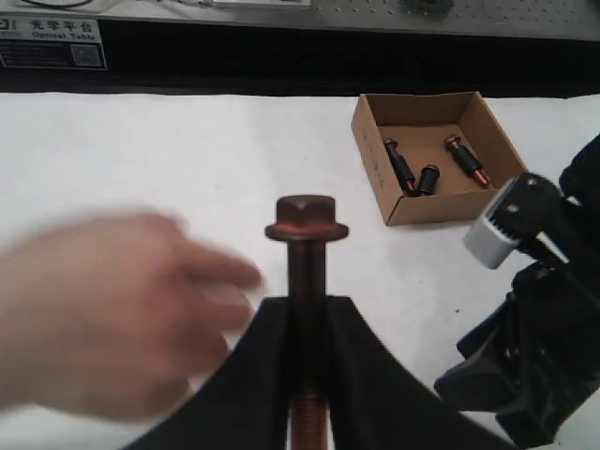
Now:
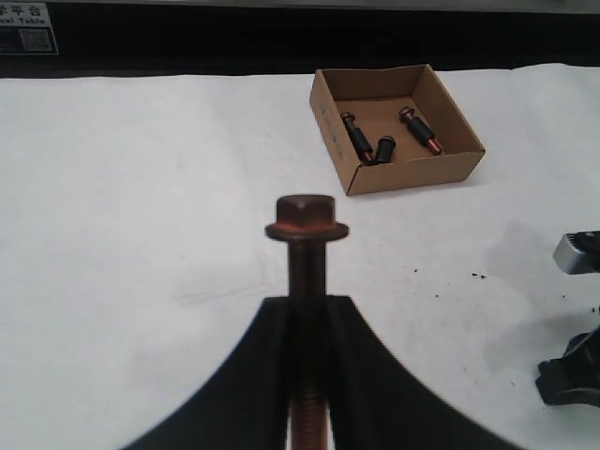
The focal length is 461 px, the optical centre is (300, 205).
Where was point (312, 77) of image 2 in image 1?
[356, 100]
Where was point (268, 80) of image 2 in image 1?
[310, 102]
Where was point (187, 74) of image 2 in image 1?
[230, 94]
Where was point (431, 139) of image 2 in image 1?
[478, 170]
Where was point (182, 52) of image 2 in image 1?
[226, 71]
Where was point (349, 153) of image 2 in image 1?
[390, 181]
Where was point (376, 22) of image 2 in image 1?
[424, 46]
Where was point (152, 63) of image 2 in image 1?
[196, 81]
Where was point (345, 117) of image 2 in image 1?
[388, 144]
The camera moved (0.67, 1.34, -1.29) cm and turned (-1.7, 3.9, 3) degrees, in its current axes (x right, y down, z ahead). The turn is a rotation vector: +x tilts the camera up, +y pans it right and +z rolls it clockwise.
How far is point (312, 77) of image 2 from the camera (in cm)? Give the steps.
Same point in image 1: (356, 100)
Lens distortion: small
Without the rotation = (356, 100) rotated by (1.7, -3.9, -3) degrees = (319, 84)
Disparity in x = 319 − 312 = 7 px, too small to triangulate
Estimated depth ≈ 59.7 cm
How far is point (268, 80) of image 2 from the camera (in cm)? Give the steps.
Same point in image 1: (310, 102)
Lens distortion: small
Without the rotation = (310, 102) rotated by (1.7, -3.9, -3) degrees = (273, 88)
Disparity in y = 88 − 80 = 8 px, too small to triangulate
Estimated depth ≈ 57.9 cm
